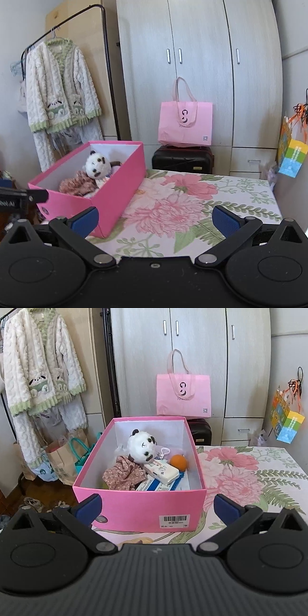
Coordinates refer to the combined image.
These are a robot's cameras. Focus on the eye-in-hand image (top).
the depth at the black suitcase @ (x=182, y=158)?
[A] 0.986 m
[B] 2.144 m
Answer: A
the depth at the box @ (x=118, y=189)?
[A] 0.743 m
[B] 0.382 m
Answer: B
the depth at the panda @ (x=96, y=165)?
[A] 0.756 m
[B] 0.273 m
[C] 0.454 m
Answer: C
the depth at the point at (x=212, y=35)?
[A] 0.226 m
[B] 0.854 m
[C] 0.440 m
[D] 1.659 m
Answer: B
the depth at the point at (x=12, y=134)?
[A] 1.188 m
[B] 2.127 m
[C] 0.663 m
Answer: A
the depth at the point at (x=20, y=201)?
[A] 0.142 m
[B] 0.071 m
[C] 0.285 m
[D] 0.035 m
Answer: A
